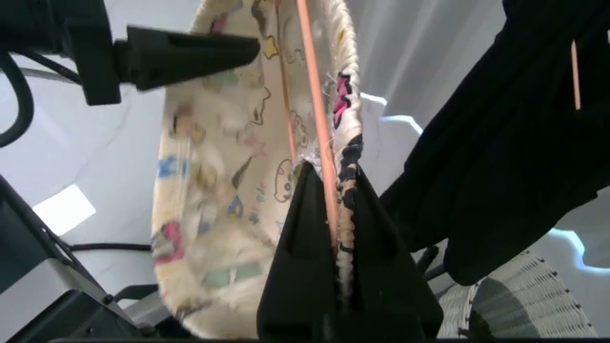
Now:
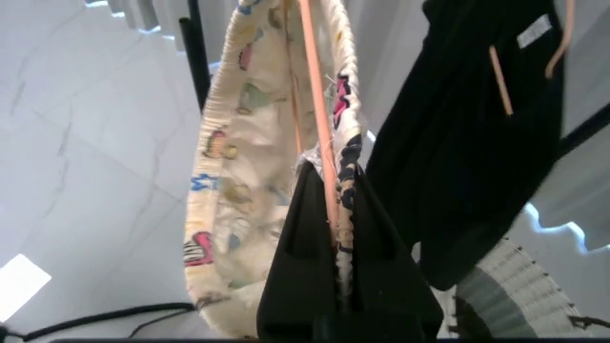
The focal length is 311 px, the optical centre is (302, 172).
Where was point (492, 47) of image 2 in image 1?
[574, 42]
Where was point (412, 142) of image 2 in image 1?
[462, 134]
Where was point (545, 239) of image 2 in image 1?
[586, 277]
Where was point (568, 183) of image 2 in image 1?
out of view
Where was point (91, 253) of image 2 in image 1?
[134, 190]
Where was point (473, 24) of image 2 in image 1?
[557, 16]
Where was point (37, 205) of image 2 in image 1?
[97, 137]
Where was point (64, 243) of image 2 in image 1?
[113, 175]
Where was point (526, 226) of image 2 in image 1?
[567, 259]
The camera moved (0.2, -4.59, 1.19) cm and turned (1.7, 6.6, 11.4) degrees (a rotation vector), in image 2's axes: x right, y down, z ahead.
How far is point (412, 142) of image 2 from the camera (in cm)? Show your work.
In image 1: (462, 134)
Lens distortion: small
Corrected for the turn = (462, 134) rotated by (-1.7, -6.6, -11.4) degrees = (410, 119)
Disparity in y = 119 - 142 = -23 px
Pixels from centre = 119 - 172 = -53 px
Depth = (focal length * move down - pixels from centre * move ahead) / disparity = (311 * (-4.59) - (-53) * 1.19) / (-23) = (-1427.49 - (-63.07)) / (-23) = -1364.42 / (-23) = 59.3 cm
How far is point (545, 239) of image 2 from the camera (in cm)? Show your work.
In image 1: (586, 277)
Lens distortion: small
Corrected for the turn = (586, 277) rotated by (-1.7, -6.6, -11.4) degrees = (542, 227)
Disparity in y = 227 - 239 = -12 px
Pixels from centre = 227 - 172 = 55 px
Depth = (focal length * move down - pixels from centre * move ahead) / disparity = (311 * (-4.59) - 55 * 1.19) / (-12) = (-1427.49 - 65.45) / (-12) = -1492.94 / (-12) = 124.4 cm
